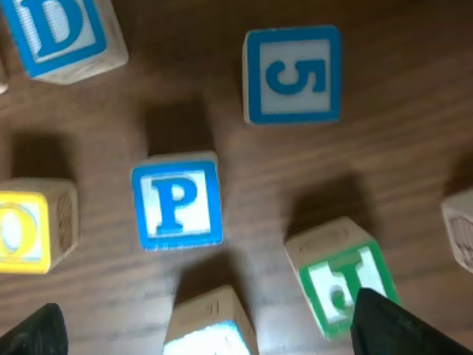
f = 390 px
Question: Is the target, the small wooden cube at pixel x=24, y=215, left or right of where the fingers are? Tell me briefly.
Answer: Hmm, left.

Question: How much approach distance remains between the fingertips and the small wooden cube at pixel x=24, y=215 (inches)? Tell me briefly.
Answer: Estimated 2.1 inches.

